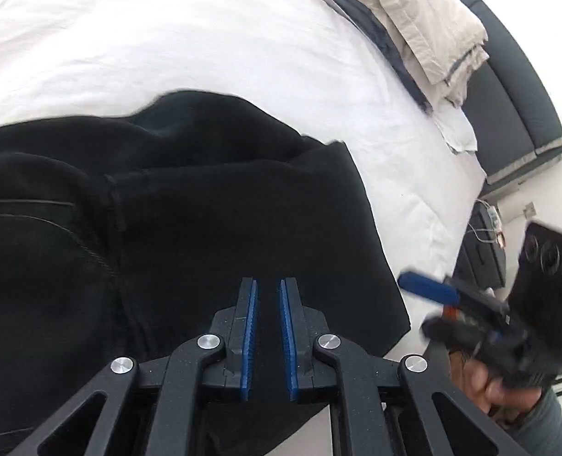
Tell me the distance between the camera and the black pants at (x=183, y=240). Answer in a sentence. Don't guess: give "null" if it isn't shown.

In camera coordinates, the black pants at (x=183, y=240) have a depth of 17.7 cm.

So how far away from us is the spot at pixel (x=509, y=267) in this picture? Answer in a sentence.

From where the picture was taken, the spot at pixel (x=509, y=267) is about 128.2 cm away.

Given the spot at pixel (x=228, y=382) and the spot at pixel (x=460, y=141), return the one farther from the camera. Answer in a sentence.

In this photo, of the spot at pixel (x=228, y=382) and the spot at pixel (x=460, y=141), the more distant one is the spot at pixel (x=460, y=141).

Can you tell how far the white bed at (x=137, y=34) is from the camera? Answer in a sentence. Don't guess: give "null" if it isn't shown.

The white bed at (x=137, y=34) sits 23.7 cm from the camera.

